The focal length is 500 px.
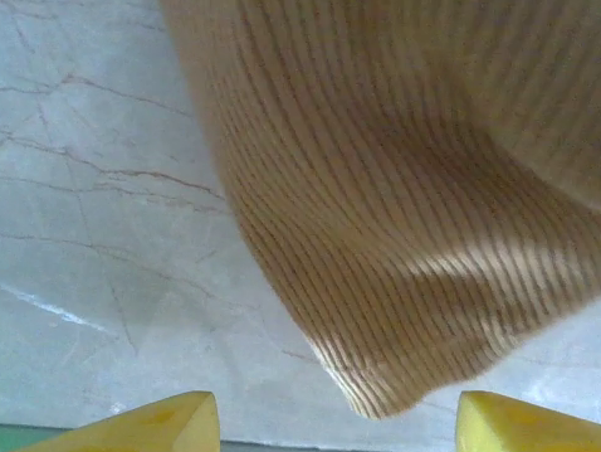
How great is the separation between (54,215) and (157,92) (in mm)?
31

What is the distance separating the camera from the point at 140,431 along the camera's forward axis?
7.5 cm

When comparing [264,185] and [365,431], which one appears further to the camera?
[365,431]

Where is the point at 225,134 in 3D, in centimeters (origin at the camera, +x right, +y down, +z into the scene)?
(-1.0, -1.3, 7.0)

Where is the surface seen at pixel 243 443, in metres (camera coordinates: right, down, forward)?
(-0.016, 0.060, 0.137)

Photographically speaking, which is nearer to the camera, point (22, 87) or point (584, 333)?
point (22, 87)

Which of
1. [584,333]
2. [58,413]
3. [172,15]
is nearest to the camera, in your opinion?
[172,15]

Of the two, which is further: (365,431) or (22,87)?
(365,431)

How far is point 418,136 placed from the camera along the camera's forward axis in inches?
2.64

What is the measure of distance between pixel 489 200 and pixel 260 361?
6.5 cm

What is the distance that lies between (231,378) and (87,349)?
3.2cm

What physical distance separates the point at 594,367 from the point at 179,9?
0.385ft

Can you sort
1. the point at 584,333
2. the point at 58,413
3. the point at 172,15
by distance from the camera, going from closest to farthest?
the point at 172,15 < the point at 584,333 < the point at 58,413

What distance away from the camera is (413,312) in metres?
0.080

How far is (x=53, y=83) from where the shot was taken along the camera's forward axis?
0.071 m

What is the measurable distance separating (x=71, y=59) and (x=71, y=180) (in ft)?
0.067

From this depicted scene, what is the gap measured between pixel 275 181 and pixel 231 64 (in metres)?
0.017

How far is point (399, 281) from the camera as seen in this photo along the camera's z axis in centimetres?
7.8

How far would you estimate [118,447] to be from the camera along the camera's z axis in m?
0.072

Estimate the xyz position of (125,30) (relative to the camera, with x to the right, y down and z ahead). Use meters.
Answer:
(-0.023, -0.026, 0.067)

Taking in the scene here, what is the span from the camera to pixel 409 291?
0.079 m

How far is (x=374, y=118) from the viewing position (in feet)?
0.214

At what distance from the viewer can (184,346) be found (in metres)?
0.109
